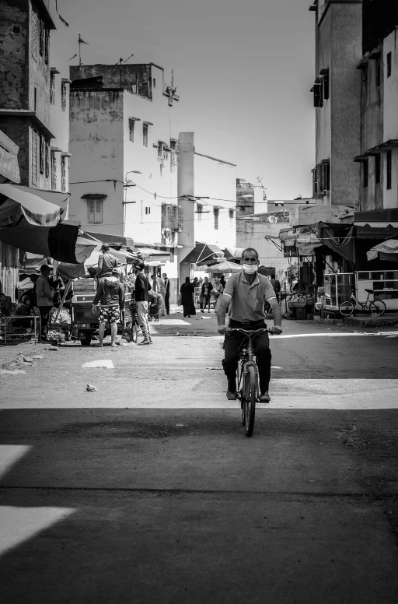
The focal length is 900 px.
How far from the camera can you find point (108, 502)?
6.23 m

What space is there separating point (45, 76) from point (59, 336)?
14043mm

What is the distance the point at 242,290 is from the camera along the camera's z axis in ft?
31.5

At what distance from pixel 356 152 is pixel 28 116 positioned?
20857 mm

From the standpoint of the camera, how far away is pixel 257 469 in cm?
726

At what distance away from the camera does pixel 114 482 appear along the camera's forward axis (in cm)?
683

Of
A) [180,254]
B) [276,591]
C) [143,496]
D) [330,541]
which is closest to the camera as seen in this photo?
[276,591]

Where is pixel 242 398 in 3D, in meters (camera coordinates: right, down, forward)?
(0.44, 0.97, 9.15)

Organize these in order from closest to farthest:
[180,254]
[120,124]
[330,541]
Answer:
[330,541], [120,124], [180,254]

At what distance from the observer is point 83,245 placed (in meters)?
23.2

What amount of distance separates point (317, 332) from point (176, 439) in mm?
18903

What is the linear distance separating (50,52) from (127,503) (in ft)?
103

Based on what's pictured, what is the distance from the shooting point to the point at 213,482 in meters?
6.83

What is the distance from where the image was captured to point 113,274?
2108 centimetres

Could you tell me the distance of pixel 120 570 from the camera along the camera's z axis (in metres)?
4.69

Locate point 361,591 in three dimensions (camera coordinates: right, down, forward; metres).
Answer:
(0.80, 1.42, 4.44)

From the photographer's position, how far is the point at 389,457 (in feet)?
25.8

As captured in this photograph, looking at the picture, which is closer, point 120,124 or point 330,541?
point 330,541

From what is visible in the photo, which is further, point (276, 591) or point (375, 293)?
point (375, 293)

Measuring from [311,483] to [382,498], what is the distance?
0.61 metres

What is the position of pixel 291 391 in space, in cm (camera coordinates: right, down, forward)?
(129, 125, 1266)

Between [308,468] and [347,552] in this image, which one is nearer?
[347,552]

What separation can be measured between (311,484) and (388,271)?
2675 centimetres
